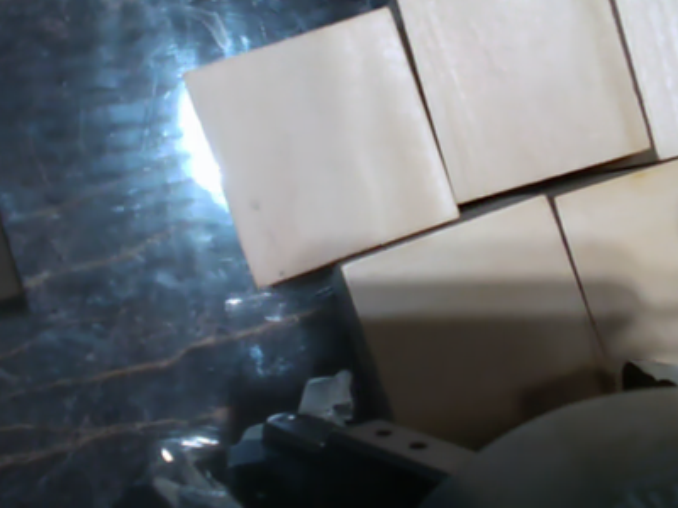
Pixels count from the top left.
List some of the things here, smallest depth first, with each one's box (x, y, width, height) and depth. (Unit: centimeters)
1. light wooden block: [185, 10, 273, 276]; 20.3 cm
2. light wooden block: [342, 196, 260, 251]; 20.7 cm

